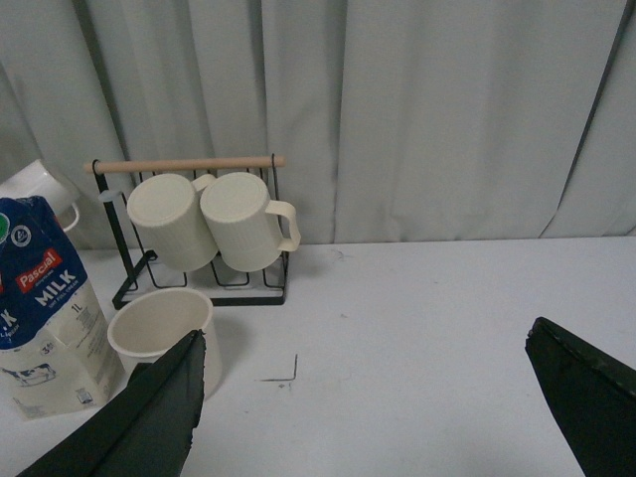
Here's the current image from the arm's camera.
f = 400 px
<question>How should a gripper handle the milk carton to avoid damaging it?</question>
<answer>Grip it gently by its sides and keep it upright so it isn't crushed or spilled.</answer>
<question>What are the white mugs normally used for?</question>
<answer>Drinking hot beverages</answer>
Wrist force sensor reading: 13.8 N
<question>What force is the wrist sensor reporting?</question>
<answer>The wrist sensor is reporting 13.8 N.</answer>
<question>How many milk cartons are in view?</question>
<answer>There is one milk carton.</answer>
<question>How far from the camera would you say the milk at [46, 308] is (mm)?</question>
<answer>about 319 millimetres</answer>
